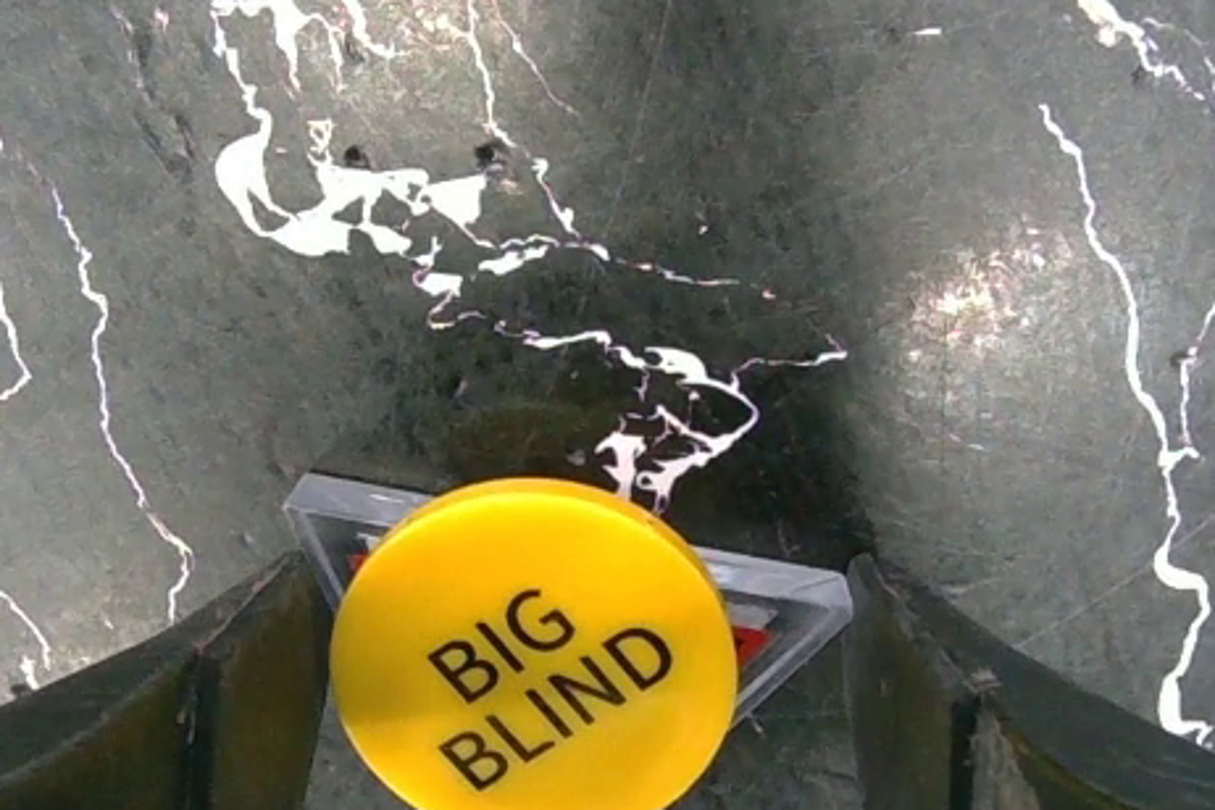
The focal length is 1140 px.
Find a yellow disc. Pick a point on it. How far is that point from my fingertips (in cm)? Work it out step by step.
Where the fingertips would meet: pixel (585, 581), depth ≈ 14.9 cm
Yellow disc: pixel (532, 619), depth ≈ 13.3 cm
Ahead = object depth − fingertip depth = 13.3 − 14.9 = -1.6 cm
Right of the fingertips ≈ -0.5 cm
Down from the fingertips ≈ 0.3 cm
Total distance = √(ahead² + right² + down²) = √((-1.6)² + (-0.5)² + 0.3²) = 1.7 cm
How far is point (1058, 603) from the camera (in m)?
0.153
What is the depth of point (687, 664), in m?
0.135
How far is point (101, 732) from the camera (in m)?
0.086
